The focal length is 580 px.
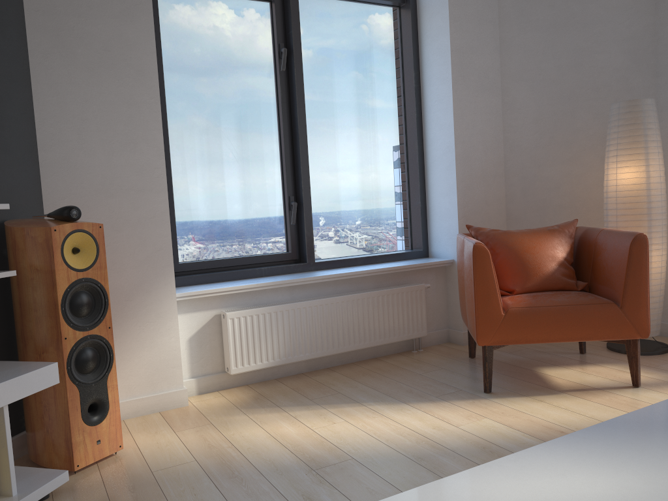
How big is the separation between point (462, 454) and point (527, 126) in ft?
8.53

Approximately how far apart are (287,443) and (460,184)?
87.5 inches

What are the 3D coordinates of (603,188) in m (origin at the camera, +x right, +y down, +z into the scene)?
(1.86, -0.43, 3.99)

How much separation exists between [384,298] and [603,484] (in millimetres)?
2644

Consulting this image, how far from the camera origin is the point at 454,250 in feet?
13.2

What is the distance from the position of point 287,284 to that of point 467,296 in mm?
1057

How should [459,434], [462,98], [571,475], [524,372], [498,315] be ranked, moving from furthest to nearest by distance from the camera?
[462,98]
[524,372]
[498,315]
[459,434]
[571,475]

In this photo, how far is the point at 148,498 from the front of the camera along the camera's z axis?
6.91 feet

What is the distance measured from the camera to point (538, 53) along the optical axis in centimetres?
403

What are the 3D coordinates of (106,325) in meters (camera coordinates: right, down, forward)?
(-0.96, 0.32, 2.45)

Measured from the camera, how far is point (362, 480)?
7.04 feet

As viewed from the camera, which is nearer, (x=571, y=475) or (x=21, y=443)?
(x=571, y=475)

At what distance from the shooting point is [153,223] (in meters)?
3.00

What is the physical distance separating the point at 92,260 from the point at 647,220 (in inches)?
121

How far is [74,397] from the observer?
7.59ft

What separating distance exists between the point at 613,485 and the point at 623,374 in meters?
2.32

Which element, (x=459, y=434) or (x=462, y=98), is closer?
(x=459, y=434)

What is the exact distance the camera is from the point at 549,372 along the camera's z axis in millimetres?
3312

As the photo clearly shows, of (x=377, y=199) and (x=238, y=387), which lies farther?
(x=377, y=199)

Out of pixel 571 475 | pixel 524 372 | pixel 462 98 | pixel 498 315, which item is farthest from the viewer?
pixel 462 98

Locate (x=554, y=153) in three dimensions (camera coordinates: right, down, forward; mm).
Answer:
(1550, -680, 4059)

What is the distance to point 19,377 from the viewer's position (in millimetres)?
2000

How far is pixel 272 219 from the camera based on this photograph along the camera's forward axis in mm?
3817
